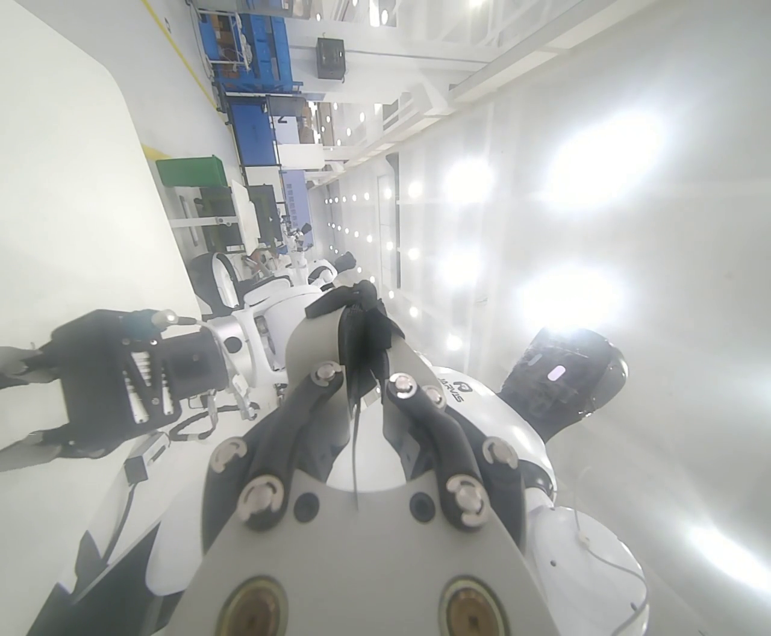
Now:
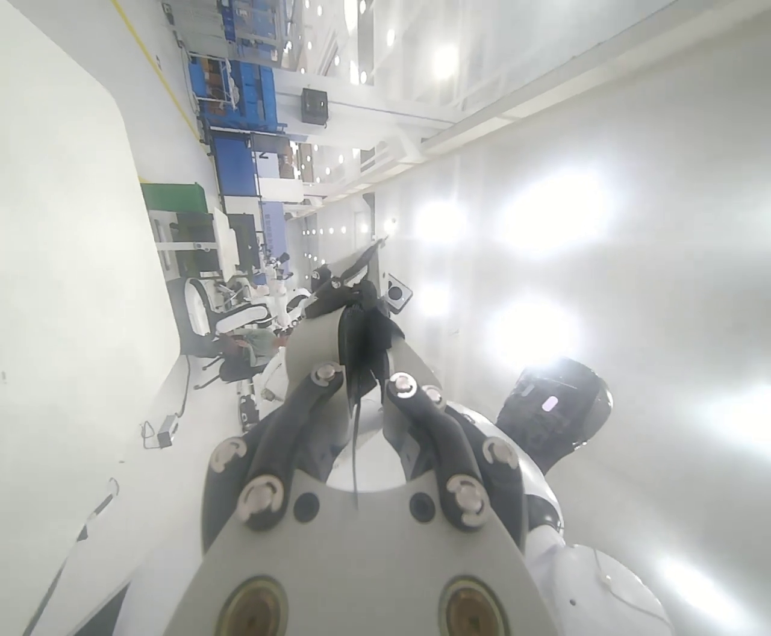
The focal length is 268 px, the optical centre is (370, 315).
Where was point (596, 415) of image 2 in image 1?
[608, 384]
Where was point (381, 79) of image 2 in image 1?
[404, 18]
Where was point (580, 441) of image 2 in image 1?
[588, 410]
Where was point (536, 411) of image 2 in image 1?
[541, 380]
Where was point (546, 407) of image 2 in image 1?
[551, 376]
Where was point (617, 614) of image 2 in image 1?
[590, 570]
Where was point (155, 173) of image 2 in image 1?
[174, 147]
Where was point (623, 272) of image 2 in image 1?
[680, 229]
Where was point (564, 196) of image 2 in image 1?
[615, 142]
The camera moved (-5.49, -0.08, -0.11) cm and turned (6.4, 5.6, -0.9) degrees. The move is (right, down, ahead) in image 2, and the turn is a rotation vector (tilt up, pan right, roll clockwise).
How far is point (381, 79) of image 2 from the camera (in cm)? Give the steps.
Same point in image 1: (404, 18)
Lens distortion: small
With the camera's turn undone = (404, 18) rotated by (-6.4, -5.6, 0.9) degrees = (379, 80)
Disparity in x = 379 − 381 = -2 px, too small to triangulate
Depth by eye ≈ 546.8 cm
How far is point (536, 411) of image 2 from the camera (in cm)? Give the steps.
Same point in image 1: (541, 380)
Lens distortion: small
With the camera's turn undone = (541, 380) rotated by (-6.4, -5.6, 0.9) degrees = (510, 411)
Disparity in x = 510 − 536 = -26 px
Pixels from centre = 510 − 370 = 140 px
Depth = (focal length × move right − pixels from centre × move ahead) / disparity = (268 × (-5.49) − 140 × (-0.11)) / (-26) = (-1471.32 − (-15.4)) / (-26) = -1455.92 / (-26) = 56.0 cm
